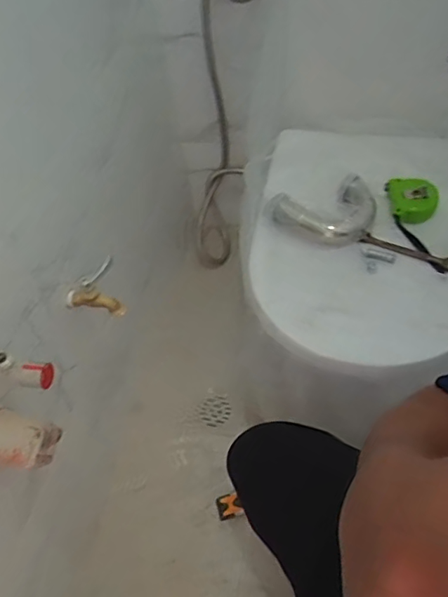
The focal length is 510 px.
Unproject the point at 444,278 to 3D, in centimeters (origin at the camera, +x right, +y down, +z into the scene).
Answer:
(28.5, -2.6, 65.4)

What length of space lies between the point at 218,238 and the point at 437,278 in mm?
706

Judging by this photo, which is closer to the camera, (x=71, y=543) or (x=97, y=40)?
(x=71, y=543)

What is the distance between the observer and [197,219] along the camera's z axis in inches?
49.93

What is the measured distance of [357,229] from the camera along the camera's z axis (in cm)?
68.2

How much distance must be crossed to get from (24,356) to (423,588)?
581 mm

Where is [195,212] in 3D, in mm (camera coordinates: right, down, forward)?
(-69, -209, 1266)

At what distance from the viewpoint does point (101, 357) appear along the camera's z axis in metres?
1.083

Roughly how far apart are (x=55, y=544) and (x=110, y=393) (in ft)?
1.001

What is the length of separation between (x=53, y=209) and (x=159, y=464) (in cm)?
70.9

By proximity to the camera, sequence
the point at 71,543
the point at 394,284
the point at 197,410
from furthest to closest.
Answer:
the point at 197,410 > the point at 71,543 > the point at 394,284

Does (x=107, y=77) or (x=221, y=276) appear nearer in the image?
(x=107, y=77)

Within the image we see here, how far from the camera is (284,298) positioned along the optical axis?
2.184 ft

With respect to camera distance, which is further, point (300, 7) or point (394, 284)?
point (300, 7)

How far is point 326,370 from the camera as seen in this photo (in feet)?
2.106

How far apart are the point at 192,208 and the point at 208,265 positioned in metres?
0.144

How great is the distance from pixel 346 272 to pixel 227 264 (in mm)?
601

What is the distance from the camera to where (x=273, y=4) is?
2.529 ft

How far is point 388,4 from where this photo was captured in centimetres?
74.5

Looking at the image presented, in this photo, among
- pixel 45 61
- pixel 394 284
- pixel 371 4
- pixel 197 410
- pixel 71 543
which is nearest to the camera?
pixel 394 284

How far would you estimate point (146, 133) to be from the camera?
1.168 m

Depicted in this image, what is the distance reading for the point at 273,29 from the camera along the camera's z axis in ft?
2.672

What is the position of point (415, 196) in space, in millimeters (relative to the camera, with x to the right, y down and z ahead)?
(263, -140, 700)
